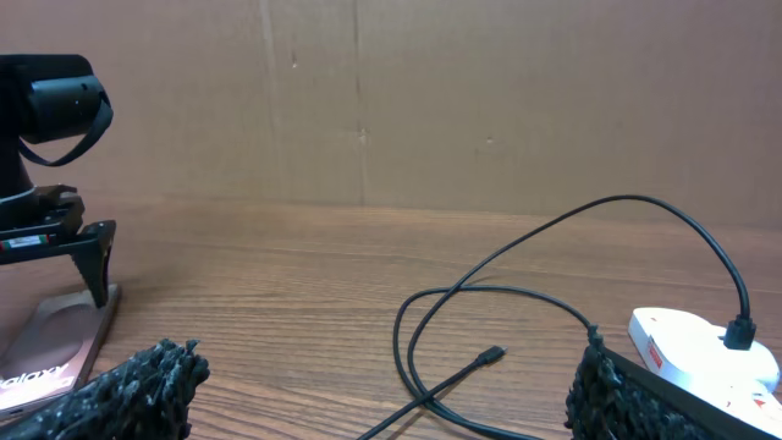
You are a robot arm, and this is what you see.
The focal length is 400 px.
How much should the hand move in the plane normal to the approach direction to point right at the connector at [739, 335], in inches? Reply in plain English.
It's 9 in right and 4 in down.

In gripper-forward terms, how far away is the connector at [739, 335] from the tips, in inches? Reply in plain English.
That'd be 5 in.

